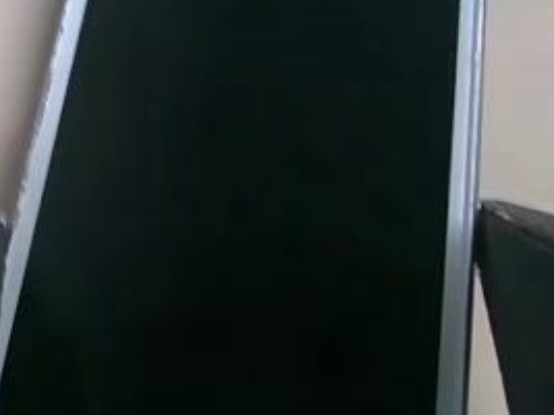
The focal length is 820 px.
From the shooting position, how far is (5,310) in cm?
10.3

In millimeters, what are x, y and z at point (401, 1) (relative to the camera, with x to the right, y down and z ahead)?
(17, -29, 120)

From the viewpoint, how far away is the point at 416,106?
0.114 metres

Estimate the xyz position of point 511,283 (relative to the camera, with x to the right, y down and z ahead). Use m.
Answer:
(0.025, 0.008, 0.095)

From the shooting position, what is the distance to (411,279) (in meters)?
0.102

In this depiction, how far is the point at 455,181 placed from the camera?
0.110 metres

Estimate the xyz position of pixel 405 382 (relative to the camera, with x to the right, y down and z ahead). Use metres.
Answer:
(0.015, 0.020, 0.098)

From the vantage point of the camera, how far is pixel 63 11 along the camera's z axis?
0.123 metres

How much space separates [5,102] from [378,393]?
6.8 cm

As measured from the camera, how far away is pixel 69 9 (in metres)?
0.122

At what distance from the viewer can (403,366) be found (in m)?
0.099

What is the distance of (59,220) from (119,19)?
0.033m

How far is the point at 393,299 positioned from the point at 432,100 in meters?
0.030

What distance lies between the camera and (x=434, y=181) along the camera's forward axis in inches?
4.31

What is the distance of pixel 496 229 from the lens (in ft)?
0.331
